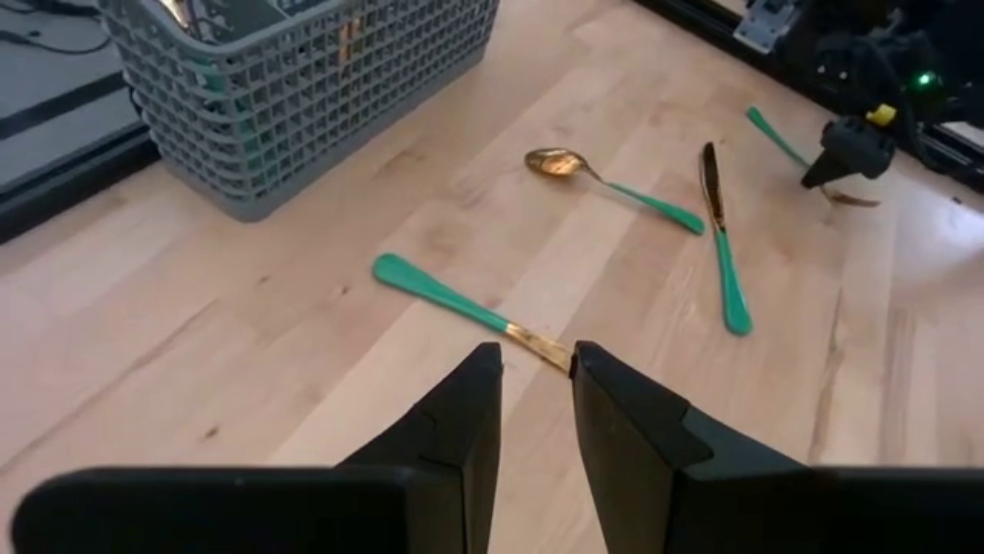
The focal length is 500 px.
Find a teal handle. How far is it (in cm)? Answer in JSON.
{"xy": [394, 270], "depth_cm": 33.6}
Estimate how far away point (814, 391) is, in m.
0.367
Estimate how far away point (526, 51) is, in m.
0.527
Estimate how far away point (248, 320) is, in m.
0.297
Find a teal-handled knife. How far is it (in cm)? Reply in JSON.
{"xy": [732, 297], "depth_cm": 39.5}
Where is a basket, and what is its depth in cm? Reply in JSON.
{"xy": [271, 82], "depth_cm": 27.0}
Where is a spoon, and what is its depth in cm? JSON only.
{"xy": [558, 162], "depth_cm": 42.8}
